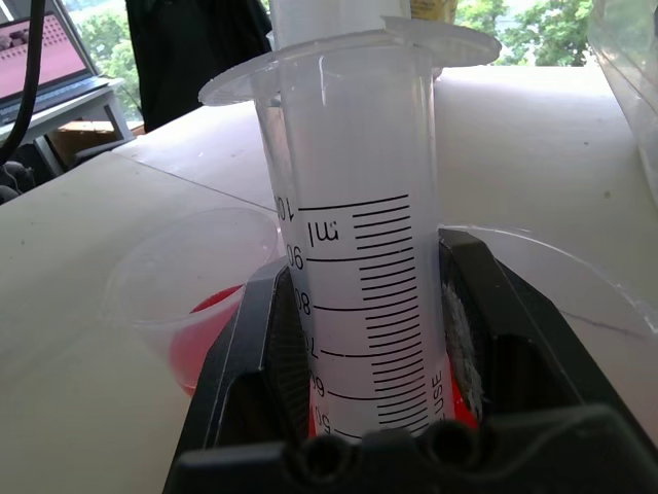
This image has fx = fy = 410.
Give the range difference of the spot at (120,151) relative to the spot at (449,315). No need to be exact.
roughly 46 centimetres
Give the range difference of the spot at (36,192) relative to the spot at (349,110). No need to be exact.
roughly 40 centimetres
Give the range difference of the spot at (162,219) relative to the spot at (373,369). No need to be exact.
roughly 29 centimetres
Estimate how far from the lens the syringe at (354,257) is. No need to be exact.
roughly 8 centimetres
What's the depth to the spot at (204,157)? No need to be exact.
roughly 49 centimetres
Distance between the spot at (349,110) and the syringe at (354,257) please
No need to be exact.
roughly 3 centimetres
